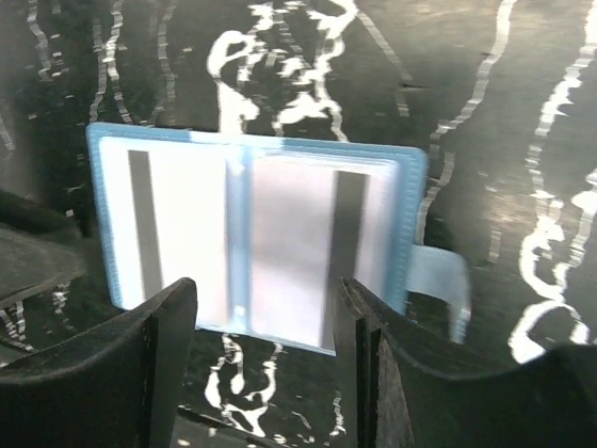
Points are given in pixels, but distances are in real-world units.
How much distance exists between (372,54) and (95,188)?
151mm

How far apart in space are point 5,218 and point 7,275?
49 millimetres

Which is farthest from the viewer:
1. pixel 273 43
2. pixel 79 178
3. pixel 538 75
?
pixel 79 178

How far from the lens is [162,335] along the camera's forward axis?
10.7 cm

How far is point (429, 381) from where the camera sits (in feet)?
0.20

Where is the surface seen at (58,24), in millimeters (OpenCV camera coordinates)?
(-110, -92, 191)

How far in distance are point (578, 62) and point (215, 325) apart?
0.627ft

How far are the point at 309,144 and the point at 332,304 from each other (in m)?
0.07

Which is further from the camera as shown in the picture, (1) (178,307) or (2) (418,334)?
(1) (178,307)

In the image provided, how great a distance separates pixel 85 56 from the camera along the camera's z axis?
0.19 metres

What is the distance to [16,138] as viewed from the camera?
0.721 ft

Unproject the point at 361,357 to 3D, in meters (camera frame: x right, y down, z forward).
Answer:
(0.017, 0.035, 0.110)

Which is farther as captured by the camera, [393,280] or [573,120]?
[393,280]

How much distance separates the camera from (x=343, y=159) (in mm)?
173

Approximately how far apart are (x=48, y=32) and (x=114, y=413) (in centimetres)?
19.0

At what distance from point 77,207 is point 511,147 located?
210 millimetres

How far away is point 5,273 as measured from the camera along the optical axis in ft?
0.56

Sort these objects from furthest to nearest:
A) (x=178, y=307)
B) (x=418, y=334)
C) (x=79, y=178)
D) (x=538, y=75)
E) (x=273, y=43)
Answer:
1. (x=79, y=178)
2. (x=273, y=43)
3. (x=538, y=75)
4. (x=178, y=307)
5. (x=418, y=334)

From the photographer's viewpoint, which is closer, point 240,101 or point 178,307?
point 178,307

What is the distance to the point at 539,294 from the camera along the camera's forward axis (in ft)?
0.56

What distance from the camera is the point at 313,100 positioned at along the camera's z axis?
17.0 cm

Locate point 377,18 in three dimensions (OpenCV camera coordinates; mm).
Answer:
(29, -74, 154)

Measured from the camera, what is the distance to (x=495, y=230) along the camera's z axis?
167 mm
